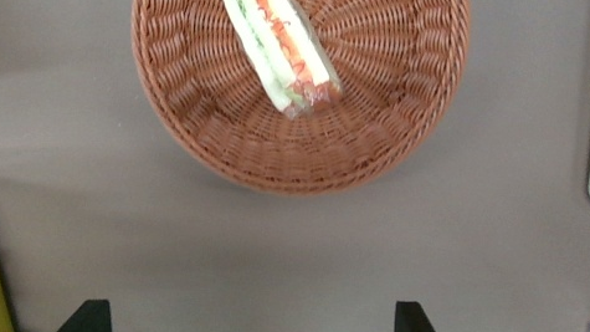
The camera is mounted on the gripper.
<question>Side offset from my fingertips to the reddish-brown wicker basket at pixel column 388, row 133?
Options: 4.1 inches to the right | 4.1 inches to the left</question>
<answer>4.1 inches to the right</answer>
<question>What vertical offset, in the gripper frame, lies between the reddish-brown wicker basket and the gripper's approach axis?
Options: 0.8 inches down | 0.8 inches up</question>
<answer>0.8 inches up</answer>
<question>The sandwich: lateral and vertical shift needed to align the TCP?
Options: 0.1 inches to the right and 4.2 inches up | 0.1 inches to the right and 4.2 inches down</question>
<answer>0.1 inches to the right and 4.2 inches up</answer>
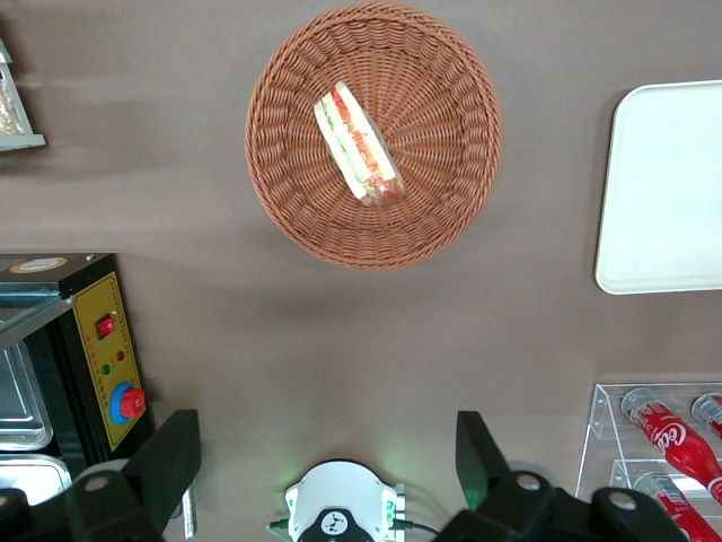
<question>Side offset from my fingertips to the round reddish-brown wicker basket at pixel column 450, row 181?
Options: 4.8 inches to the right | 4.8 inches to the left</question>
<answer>4.8 inches to the right</answer>
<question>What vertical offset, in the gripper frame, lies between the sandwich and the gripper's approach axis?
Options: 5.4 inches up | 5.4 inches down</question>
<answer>5.4 inches up</answer>
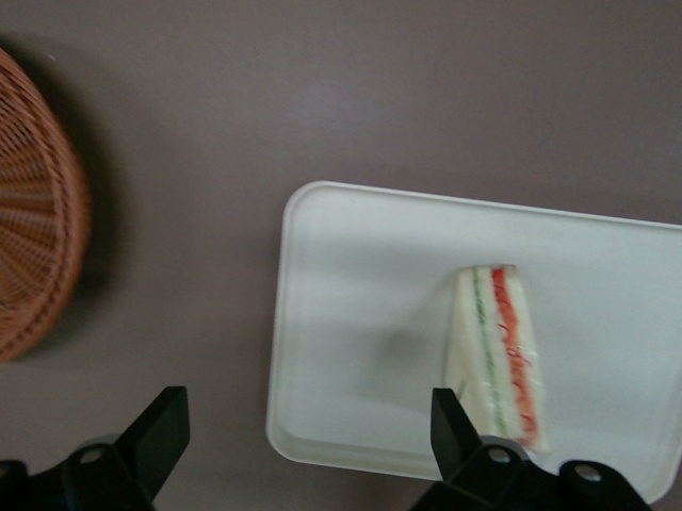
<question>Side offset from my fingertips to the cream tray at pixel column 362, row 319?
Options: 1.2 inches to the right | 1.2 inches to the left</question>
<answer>1.2 inches to the right</answer>
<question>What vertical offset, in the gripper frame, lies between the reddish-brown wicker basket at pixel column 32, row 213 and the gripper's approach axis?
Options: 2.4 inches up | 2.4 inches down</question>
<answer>2.4 inches up</answer>
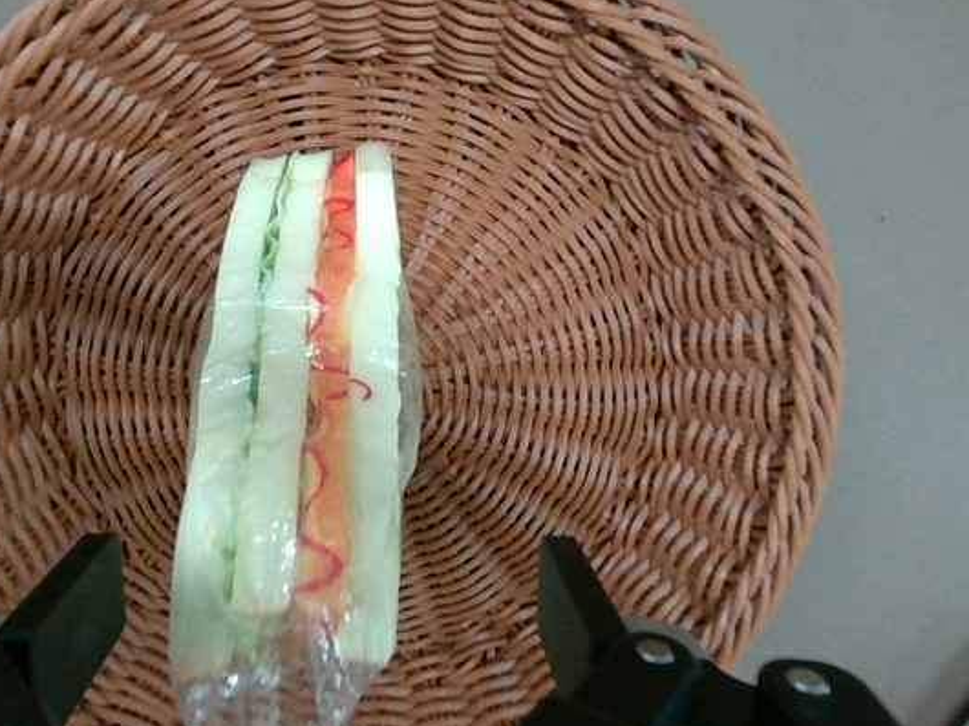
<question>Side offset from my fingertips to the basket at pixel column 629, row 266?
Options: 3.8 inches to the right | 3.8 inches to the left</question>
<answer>3.8 inches to the right</answer>
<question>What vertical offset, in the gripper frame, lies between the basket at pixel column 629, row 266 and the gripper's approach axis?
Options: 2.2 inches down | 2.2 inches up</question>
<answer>2.2 inches up</answer>
